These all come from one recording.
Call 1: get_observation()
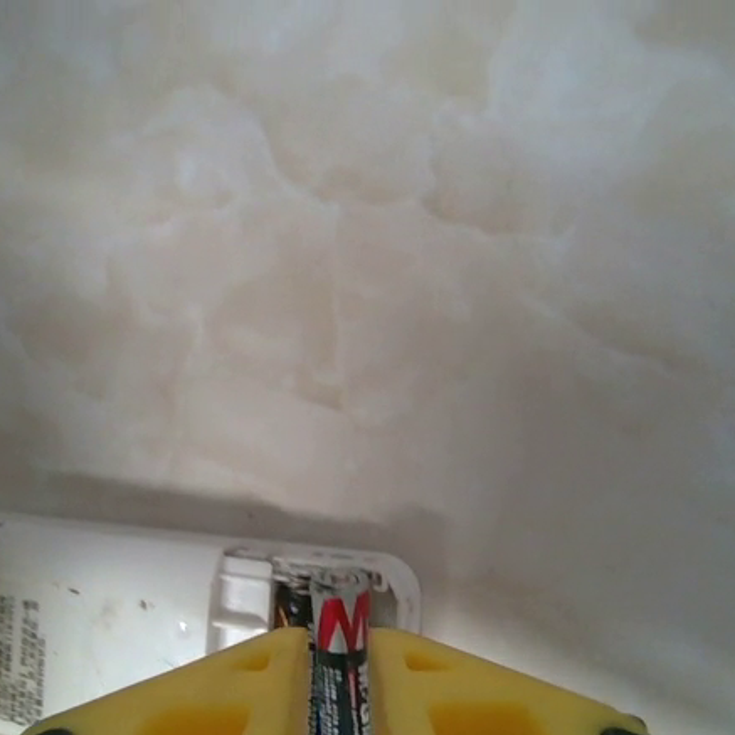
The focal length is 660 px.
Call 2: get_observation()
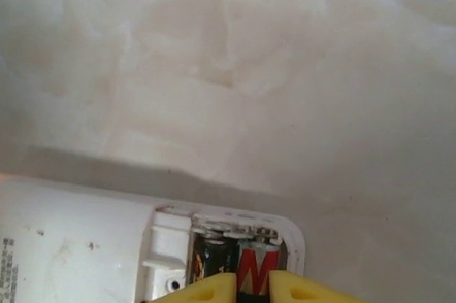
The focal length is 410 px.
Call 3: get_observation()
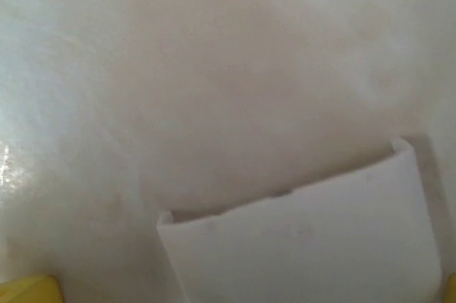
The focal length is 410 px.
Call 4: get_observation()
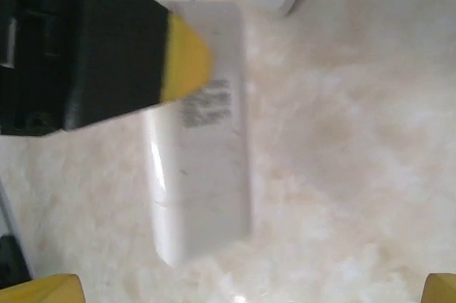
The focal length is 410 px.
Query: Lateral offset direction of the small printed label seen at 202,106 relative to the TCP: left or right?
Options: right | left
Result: left
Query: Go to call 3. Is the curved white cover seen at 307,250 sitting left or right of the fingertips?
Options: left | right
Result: right
